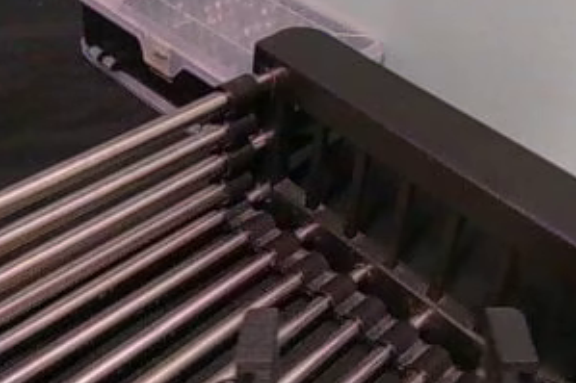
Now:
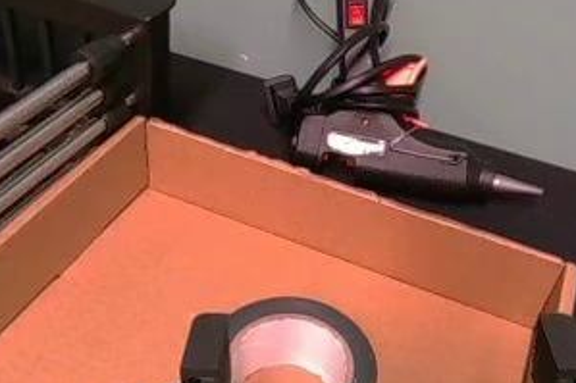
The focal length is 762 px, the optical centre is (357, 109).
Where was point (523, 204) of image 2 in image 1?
out of view
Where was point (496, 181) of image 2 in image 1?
out of view
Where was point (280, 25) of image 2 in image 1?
out of view
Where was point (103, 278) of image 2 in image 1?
out of view
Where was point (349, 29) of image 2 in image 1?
out of view
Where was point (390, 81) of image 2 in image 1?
out of view
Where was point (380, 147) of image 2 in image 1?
out of view
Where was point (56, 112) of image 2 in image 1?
out of view
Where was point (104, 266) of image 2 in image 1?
out of view
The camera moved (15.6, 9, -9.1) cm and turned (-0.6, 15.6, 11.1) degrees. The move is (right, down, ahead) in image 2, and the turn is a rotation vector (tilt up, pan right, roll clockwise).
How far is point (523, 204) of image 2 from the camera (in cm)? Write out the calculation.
Match in image 1: out of view, so can't triangulate
Depth by eye ~ 38.4 cm
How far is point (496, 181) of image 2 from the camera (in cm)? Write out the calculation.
Match in image 1: out of view, so can't triangulate
Depth by eye ~ 37.3 cm
